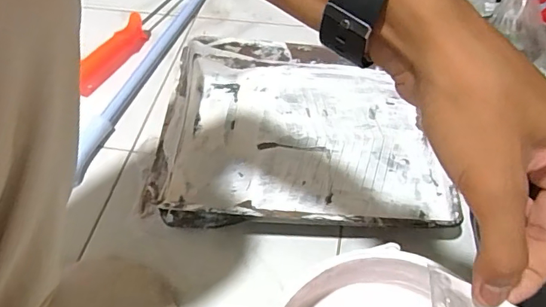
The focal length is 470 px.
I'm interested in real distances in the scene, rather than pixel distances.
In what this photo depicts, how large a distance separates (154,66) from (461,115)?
2.127 ft

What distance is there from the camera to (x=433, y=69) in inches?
7.55

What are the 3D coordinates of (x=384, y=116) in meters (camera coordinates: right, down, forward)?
(0.156, -0.052, 0.641)

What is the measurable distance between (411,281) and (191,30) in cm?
61.5

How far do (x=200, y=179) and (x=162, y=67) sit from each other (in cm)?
23.3

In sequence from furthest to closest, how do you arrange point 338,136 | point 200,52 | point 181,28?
point 181,28 → point 200,52 → point 338,136

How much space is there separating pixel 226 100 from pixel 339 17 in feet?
1.668

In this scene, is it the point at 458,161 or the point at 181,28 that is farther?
the point at 181,28

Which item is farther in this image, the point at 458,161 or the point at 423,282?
the point at 423,282

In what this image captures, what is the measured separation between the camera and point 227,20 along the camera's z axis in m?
0.832

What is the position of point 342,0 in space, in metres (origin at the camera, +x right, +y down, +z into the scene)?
(0.031, -0.069, 0.206)

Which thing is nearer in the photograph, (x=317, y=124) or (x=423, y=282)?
(x=423, y=282)

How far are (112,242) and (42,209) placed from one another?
260 millimetres

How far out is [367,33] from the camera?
0.203 m

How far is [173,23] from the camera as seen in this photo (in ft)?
2.750

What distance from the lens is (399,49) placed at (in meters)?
0.205

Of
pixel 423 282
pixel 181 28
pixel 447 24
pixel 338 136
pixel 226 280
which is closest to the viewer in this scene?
pixel 447 24

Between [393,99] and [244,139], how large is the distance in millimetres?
220

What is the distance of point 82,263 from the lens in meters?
0.537

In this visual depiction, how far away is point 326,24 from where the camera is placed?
0.703 ft

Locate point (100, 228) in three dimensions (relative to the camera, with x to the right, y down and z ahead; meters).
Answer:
(-0.207, 0.090, 0.574)

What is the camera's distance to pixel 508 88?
17.6cm

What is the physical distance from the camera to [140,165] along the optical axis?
0.628 meters
